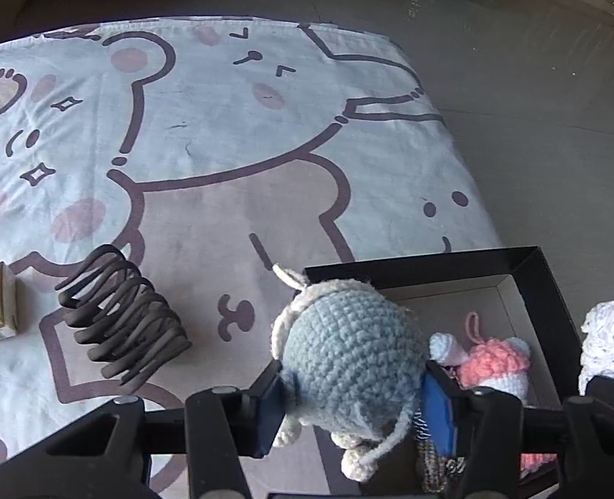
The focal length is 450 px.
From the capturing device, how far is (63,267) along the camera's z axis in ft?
1.05

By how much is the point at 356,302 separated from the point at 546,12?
5.637 ft

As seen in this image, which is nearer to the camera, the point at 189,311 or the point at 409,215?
the point at 189,311

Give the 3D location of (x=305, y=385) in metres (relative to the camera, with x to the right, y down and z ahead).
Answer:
(-0.001, 0.040, 0.129)

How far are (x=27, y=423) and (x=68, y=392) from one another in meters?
0.04

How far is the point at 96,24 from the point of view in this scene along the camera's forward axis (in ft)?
1.59

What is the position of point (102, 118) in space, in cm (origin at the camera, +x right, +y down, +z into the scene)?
(-21.1, -13.3, 41.1)

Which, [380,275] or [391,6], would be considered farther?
[391,6]

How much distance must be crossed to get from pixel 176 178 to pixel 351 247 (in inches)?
6.58

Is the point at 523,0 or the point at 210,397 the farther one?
the point at 523,0

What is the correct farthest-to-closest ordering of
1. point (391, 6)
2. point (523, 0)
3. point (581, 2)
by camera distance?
point (581, 2)
point (523, 0)
point (391, 6)

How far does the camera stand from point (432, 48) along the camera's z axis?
0.93 m

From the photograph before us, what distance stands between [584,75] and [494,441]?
4.626ft

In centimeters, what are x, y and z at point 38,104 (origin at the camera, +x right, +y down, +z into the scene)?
(-29.9, -15.9, 41.0)

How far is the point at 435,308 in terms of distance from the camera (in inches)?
14.06

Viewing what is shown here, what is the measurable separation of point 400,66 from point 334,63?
9.4 centimetres

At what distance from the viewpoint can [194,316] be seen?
0.32 meters

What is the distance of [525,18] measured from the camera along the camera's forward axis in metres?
1.21

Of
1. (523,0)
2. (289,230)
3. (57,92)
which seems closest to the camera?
(289,230)

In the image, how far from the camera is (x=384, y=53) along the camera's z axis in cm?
55.7

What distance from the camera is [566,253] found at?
0.67m

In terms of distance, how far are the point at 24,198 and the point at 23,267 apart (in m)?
0.07

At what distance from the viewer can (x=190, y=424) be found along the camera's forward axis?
85 mm
